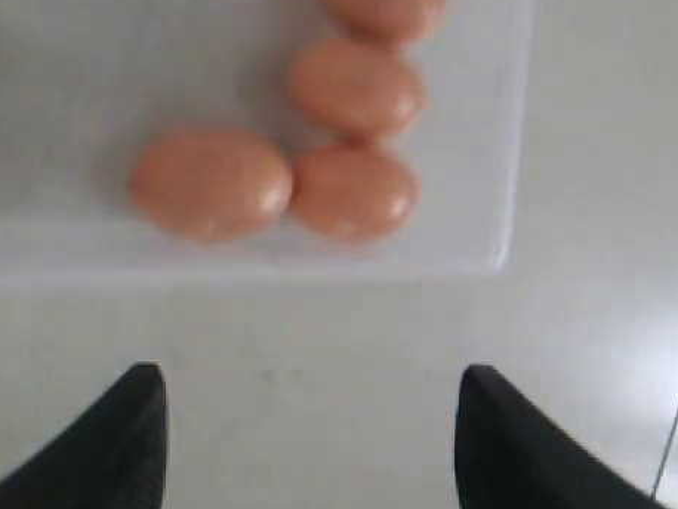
Prompt: Pixel [279, 56]: less than 400 mm from camera? Return JSON.
Response: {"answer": true}

Prompt: Depth reading at pixel [409, 150] in millimetres? A rough figure will do. Return JSON.
Response: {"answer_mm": 344}

Prompt: Seen from the camera, which is farther off, pixel [259, 480] or pixel [618, 216]? Return JSON.
Response: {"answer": "pixel [618, 216]"}

Prompt: From the camera's point of view, is pixel [674, 341] or pixel [150, 305] farther away? Return JSON.
Response: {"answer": "pixel [674, 341]"}

